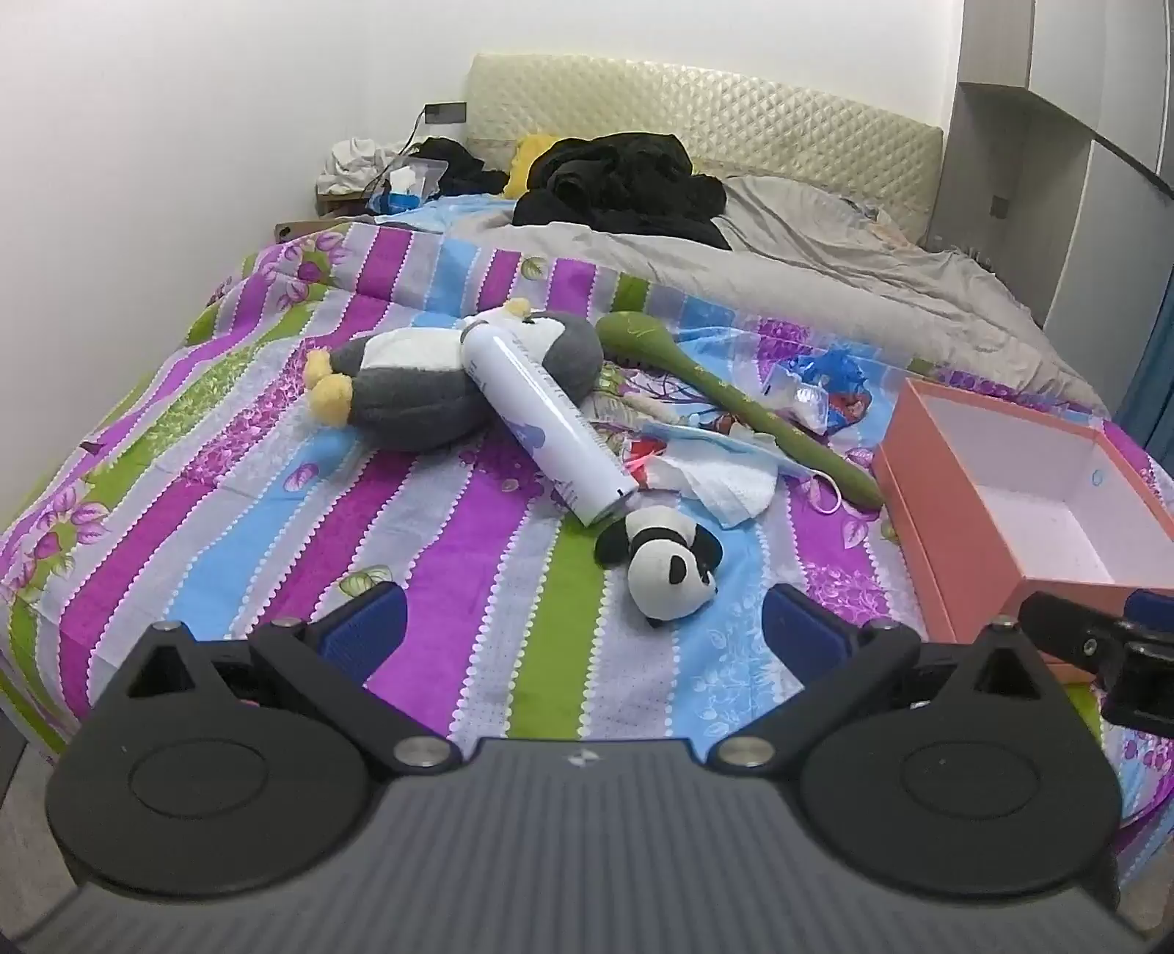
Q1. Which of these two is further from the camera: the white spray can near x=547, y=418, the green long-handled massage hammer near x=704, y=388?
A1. I'd go with the green long-handled massage hammer.

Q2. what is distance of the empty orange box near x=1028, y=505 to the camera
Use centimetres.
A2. It's about 55.4 centimetres away.

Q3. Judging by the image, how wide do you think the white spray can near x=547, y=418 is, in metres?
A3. My estimate is 0.061 metres.

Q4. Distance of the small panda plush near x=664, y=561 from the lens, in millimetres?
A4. Around 396 millimetres.

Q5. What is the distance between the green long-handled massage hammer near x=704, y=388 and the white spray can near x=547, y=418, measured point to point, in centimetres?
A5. ~26.9 centimetres

